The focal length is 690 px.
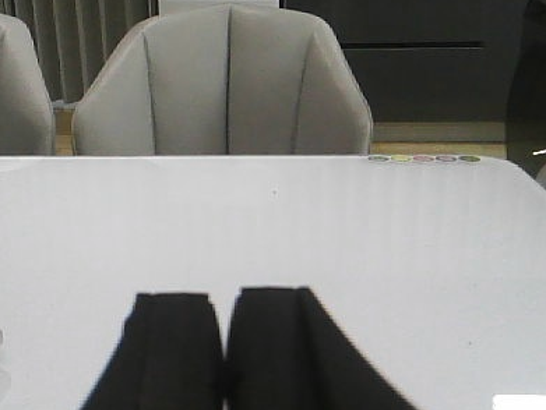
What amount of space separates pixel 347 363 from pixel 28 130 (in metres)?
1.048

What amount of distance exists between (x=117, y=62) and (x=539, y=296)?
0.780 m

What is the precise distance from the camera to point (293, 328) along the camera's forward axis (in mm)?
120

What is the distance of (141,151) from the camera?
1.142 m

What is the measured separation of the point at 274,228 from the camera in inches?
27.02

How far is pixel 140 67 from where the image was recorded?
3.735 ft

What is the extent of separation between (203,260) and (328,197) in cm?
19.8

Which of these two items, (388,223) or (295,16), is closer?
(388,223)

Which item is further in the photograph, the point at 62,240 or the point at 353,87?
the point at 353,87

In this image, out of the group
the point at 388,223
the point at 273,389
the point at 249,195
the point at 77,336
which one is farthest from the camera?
the point at 249,195

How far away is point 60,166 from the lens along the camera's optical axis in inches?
33.37

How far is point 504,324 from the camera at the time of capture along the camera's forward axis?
1.754 ft

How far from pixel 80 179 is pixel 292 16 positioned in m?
0.527

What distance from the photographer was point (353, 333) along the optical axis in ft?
1.697

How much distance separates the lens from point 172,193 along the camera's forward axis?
771 mm

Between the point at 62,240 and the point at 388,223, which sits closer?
the point at 62,240

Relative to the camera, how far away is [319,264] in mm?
616

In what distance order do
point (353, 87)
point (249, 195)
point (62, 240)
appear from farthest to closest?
point (353, 87)
point (249, 195)
point (62, 240)

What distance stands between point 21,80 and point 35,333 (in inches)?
27.42

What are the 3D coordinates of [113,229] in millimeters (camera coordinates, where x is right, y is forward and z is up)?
(-158, 676, -25)

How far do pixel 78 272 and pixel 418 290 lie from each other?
28.5 cm

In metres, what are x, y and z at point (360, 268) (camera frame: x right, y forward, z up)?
(0.075, 0.612, -0.054)

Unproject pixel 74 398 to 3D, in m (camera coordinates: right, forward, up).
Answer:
(-0.125, 0.434, -0.121)
